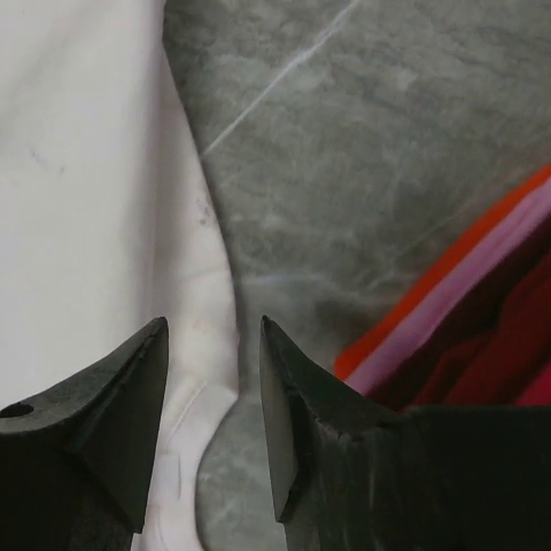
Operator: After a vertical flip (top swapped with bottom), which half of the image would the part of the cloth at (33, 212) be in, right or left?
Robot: left
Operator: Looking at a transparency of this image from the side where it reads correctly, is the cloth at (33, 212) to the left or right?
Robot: left
